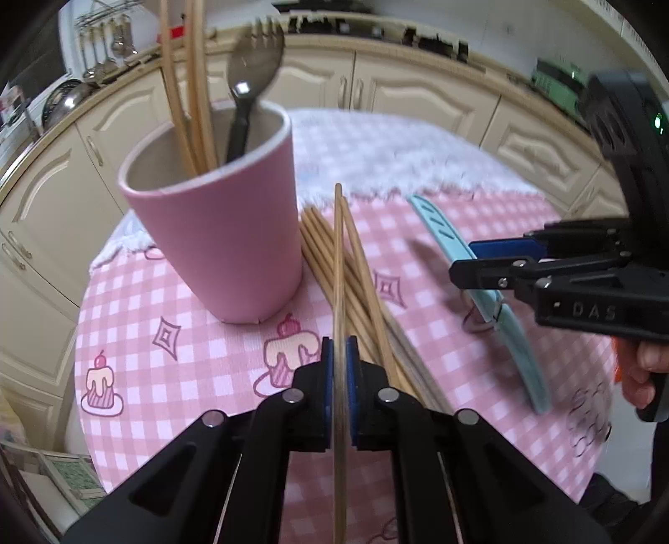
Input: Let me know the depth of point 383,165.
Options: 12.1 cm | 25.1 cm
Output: 25.1 cm
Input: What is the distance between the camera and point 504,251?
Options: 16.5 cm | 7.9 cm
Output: 16.5 cm
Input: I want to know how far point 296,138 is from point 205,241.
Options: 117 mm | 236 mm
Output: 236 mm
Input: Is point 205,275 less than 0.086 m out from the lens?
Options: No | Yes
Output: No
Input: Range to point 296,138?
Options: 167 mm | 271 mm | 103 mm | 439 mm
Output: 271 mm
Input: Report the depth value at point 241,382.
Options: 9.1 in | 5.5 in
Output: 5.5 in
